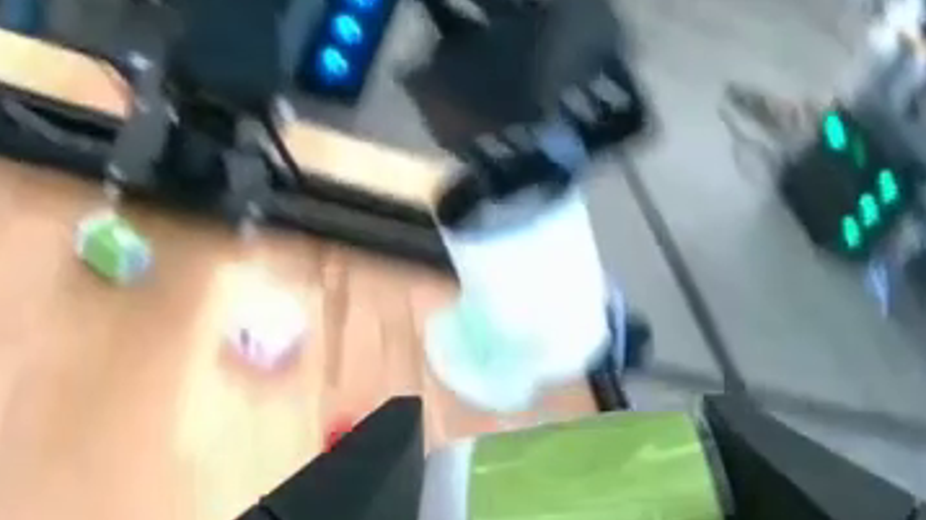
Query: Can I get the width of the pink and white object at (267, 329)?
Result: 2.0 in.
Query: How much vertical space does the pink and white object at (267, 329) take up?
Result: 0.8 in.
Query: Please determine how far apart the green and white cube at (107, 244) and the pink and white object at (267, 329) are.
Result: 5.0 in.
